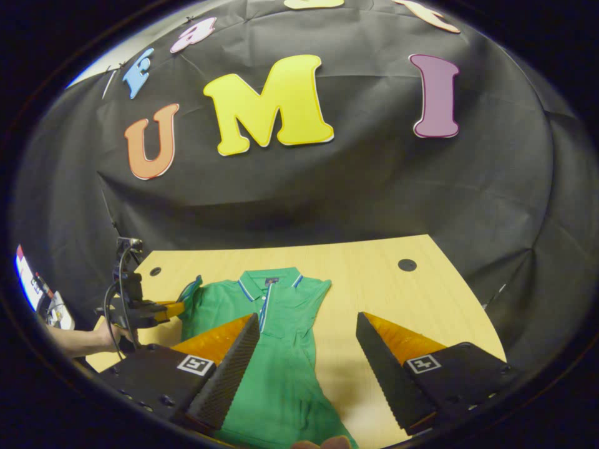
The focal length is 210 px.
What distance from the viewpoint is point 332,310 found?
0.394m

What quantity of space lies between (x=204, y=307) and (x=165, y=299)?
16.1cm

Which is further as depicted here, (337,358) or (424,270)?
(424,270)

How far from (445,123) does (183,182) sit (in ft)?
2.737

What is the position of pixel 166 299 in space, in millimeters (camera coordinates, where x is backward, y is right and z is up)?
(-444, -389, -242)

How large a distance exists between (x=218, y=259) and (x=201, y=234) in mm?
179

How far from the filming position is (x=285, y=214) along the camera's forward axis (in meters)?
0.619

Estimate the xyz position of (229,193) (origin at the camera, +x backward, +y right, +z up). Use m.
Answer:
(-0.598, -0.222, 0.113)

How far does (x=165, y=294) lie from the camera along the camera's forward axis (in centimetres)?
46.3

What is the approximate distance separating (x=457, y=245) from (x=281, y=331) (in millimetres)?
613

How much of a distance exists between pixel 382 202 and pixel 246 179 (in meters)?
0.407

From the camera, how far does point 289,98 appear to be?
414 millimetres

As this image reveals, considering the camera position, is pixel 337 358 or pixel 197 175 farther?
pixel 197 175

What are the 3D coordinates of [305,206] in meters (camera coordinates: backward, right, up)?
(-0.592, 0.018, 0.062)

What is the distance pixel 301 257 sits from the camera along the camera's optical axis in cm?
58.2

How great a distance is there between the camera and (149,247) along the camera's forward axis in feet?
2.661

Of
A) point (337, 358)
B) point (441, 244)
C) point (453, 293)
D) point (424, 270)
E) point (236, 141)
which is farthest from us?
point (441, 244)

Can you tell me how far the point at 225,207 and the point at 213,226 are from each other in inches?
4.55

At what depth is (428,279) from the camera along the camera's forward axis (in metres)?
0.415

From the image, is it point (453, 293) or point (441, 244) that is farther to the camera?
point (441, 244)

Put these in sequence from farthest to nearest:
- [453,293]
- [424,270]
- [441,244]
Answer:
[441,244] → [424,270] → [453,293]

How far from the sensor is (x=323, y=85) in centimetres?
37.9

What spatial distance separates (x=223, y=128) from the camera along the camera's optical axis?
19.18 inches
